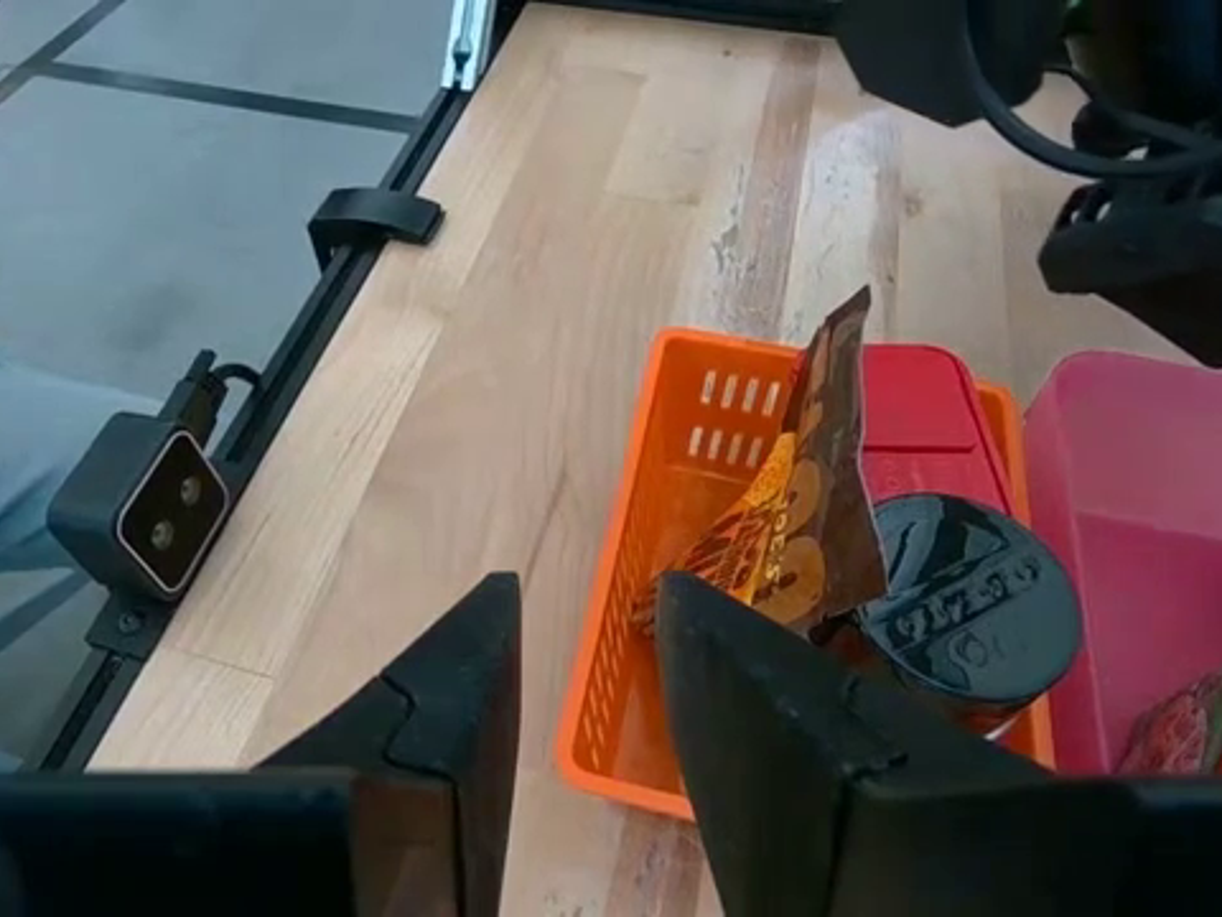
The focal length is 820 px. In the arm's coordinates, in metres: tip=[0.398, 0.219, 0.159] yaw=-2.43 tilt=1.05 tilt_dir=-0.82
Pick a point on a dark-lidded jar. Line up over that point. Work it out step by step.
Dark-lidded jar: pixel (966, 599)
Where the gripper would land: (581, 881)
Gap right in the picture ≈ 0.073 m
Gap up in the picture ≈ 0.024 m
Picture right, in the arm's axes = (cos(yaw), sin(yaw)) = (cos(-2.43), sin(-2.43)) = (-0.757, -0.653)
Picture up, in the arm's axes = (-sin(yaw), cos(yaw)) = (0.653, -0.757)
Move = gap right * picture right + gap up * picture up = 0.073 * (-0.757, -0.653) + 0.024 * (0.653, -0.757) = (-0.040, -0.066) m
Goal = tip + move = (0.398, 0.219) + (-0.040, -0.066) = (0.358, 0.153) m
Length of the move = sqrt((-0.040)^2 + (-0.066)^2) = 0.077 m
Lined up before the move (within 0.02 m)? 0.077 >= 0.02, so no
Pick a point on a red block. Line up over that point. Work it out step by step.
Red block: pixel (935, 421)
Where the gripper would land: (581, 881)
Gap right in the picture ≈ 0.102 m
Gap up in the picture ≈ 0.097 m
Picture right, in the arm's axes = (cos(yaw), sin(yaw)) = (cos(-2.43), sin(-2.43)) = (-0.757, -0.653)
Picture up, in the arm's axes = (-sin(yaw), cos(yaw)) = (0.653, -0.757)
Move = gap right * picture right + gap up * picture up = 0.102 * (-0.757, -0.653) + 0.097 * (0.653, -0.757) = (-0.014, -0.140) m
Goal = tip + move = (0.398, 0.219) + (-0.014, -0.140) = (0.384, 0.079) m
Length of the move = sqrt((-0.014)^2 + (-0.140)^2) = 0.141 m
Lined up before the move (within 0.02 m)? 0.141 >= 0.02, so no
